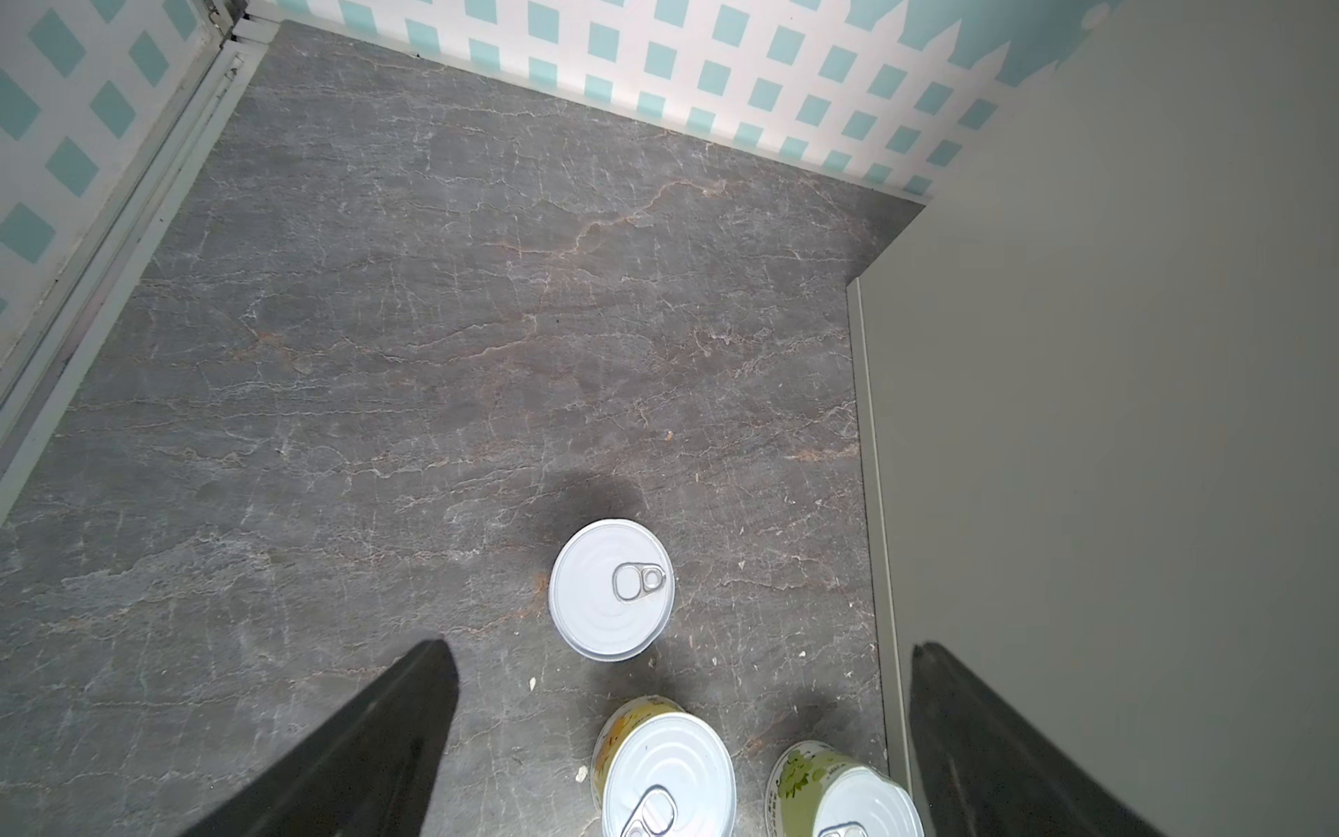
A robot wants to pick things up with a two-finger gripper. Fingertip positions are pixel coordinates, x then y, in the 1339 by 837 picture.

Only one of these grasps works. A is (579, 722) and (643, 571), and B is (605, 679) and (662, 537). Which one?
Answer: B

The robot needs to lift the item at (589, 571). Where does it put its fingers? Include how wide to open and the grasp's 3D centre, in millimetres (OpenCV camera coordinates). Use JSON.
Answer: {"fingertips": [[592, 518], [624, 667]], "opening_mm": 90, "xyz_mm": [-46, 114, 309]}

